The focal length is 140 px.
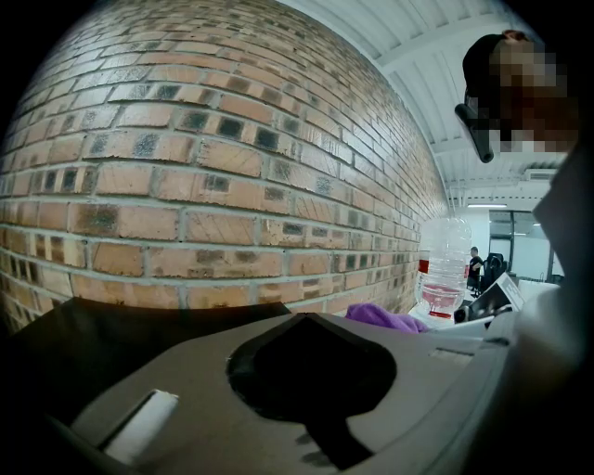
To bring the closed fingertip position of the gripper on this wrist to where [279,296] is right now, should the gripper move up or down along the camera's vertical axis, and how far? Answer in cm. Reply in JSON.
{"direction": "down", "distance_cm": 6.7}

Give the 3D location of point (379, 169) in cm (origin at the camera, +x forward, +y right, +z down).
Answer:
(45.7, 29.5, -26.0)

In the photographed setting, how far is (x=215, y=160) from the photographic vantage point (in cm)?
19.6

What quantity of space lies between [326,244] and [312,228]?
56mm

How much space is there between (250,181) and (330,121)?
300 mm

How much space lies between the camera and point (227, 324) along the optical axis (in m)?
0.17

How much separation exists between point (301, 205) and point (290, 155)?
0.11 metres

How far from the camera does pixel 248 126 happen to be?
21.6 cm

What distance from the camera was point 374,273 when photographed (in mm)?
466

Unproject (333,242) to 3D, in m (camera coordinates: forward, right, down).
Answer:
(0.344, 0.082, 0.011)

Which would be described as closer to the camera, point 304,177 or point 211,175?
point 211,175

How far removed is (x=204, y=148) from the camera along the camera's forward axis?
18.3 cm

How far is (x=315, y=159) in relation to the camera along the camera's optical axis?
0.30 metres

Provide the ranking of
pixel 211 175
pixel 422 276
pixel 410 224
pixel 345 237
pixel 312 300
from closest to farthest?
pixel 211 175, pixel 312 300, pixel 345 237, pixel 422 276, pixel 410 224

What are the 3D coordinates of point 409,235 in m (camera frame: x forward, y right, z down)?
(0.664, 0.603, -0.016)

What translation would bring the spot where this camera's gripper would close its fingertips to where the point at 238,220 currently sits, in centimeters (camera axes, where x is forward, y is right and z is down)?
(11.5, -11.5, -8.4)

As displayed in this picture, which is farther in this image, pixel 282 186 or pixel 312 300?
pixel 312 300

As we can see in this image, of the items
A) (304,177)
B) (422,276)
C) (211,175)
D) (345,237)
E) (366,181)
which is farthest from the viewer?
(422,276)

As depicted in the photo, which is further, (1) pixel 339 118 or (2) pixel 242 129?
(1) pixel 339 118

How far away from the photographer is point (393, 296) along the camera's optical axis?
597 millimetres

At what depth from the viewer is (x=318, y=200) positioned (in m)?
0.31

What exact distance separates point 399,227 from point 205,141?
0.74 metres

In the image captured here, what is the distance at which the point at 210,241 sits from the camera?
20.3 centimetres

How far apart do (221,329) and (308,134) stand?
41.4 centimetres

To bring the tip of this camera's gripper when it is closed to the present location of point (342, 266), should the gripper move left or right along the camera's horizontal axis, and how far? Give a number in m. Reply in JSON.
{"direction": "right", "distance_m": 0.106}

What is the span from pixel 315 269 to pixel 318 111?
16.32 inches

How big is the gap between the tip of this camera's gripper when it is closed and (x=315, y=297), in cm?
23.3
